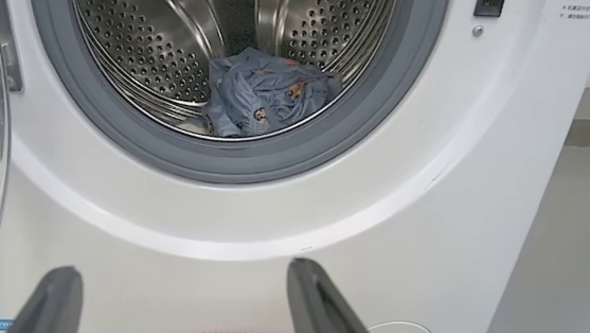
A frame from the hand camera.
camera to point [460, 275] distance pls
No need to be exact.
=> About 54 centimetres.
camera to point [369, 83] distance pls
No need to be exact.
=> About 45 centimetres.
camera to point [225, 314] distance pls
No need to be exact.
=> About 52 centimetres.
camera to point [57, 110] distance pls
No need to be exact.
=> About 40 centimetres.
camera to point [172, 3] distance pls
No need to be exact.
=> About 63 centimetres.
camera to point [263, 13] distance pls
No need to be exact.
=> About 68 centimetres.
